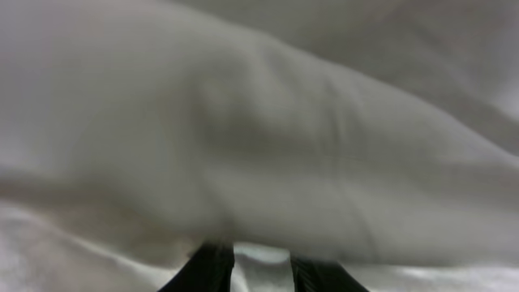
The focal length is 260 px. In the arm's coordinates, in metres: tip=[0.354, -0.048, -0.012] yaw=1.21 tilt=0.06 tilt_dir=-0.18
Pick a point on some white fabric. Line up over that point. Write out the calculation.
White fabric: at (345, 186)
Where the gripper would land: (259, 237)
Error right in the picture ≈ 0.028 m
Error up in the picture ≈ 0.023 m
Picture right, in the arm's axes = (cos(yaw), sin(yaw)) = (cos(1.21), sin(1.21)) = (0.353, 0.936)
Picture up, in the arm's axes = (-sin(yaw), cos(yaw)) = (-0.936, 0.353)
Move = error right · picture right + error up · picture up = 0.028 · (0.353, 0.936) + 0.023 · (-0.936, 0.353) = (-0.012, 0.034) m
Target = tip + move = (0.354, -0.048) + (-0.012, 0.034) = (0.342, -0.014) m
Length of the move = √((-0.012)² + 0.034²) = 0.036 m
Lined up before the move (within 0.02 m)? 0.036 ≥ 0.02, so no
